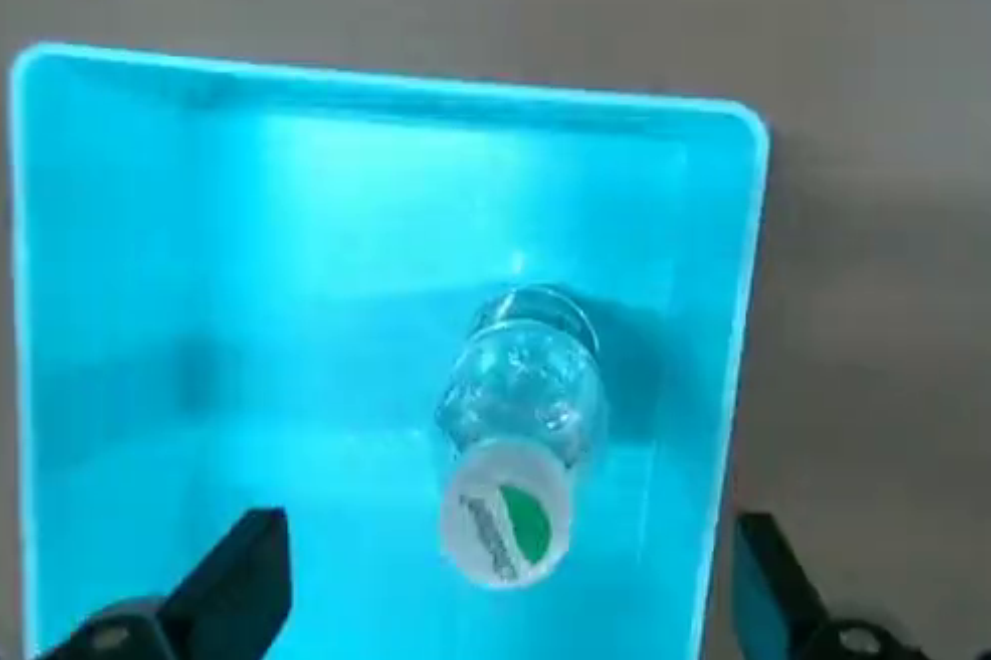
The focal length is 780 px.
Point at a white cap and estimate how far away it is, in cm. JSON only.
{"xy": [505, 504], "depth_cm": 18.0}
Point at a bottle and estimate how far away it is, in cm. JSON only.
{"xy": [523, 403], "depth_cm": 23.1}
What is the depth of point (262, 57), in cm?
33.2
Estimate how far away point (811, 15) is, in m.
0.324
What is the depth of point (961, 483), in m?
0.356
